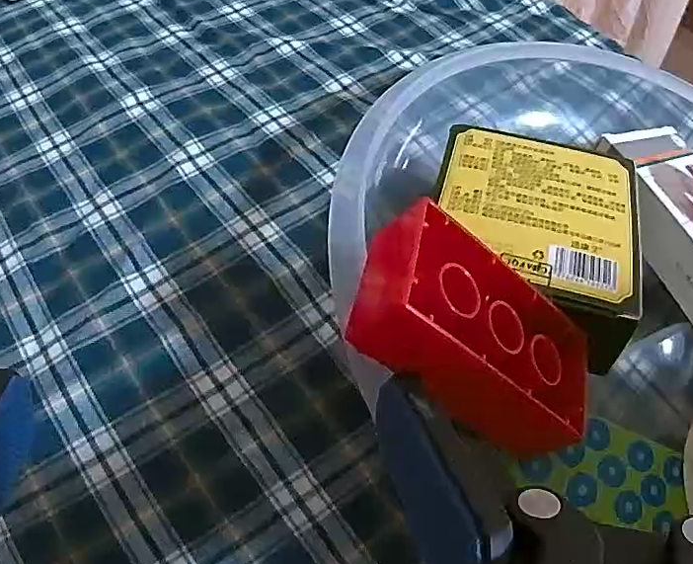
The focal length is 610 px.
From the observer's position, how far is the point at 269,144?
220 millimetres

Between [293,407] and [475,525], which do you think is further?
[293,407]

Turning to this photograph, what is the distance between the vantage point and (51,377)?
0.510 feet

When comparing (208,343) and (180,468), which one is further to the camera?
(208,343)

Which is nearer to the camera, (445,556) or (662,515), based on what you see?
(445,556)

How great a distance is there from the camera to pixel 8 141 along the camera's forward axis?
0.205m

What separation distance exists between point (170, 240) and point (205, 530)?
93 mm

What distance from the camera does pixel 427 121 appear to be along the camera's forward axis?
8.17 inches

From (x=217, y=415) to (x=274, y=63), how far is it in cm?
15.9

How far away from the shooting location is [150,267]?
7.18 inches

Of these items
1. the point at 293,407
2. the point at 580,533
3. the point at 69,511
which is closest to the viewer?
the point at 580,533

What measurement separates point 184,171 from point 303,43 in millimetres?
95

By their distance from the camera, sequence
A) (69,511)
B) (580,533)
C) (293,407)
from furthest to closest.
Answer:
(293,407) > (69,511) > (580,533)

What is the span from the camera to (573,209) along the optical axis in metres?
0.169

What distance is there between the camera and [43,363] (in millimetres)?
158

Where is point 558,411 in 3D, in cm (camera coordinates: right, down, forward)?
(5.1, 3.1, 13.7)

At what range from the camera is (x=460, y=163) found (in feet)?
0.599

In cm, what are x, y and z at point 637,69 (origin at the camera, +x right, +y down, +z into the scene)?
(13.4, -8.7, 23.8)

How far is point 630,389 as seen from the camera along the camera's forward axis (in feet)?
0.604

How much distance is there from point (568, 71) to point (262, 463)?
0.661 feet

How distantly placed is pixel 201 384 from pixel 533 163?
0.119 meters

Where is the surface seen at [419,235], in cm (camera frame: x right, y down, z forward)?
(1.5, -0.9, 12.7)

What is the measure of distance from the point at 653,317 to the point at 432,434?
0.135 m
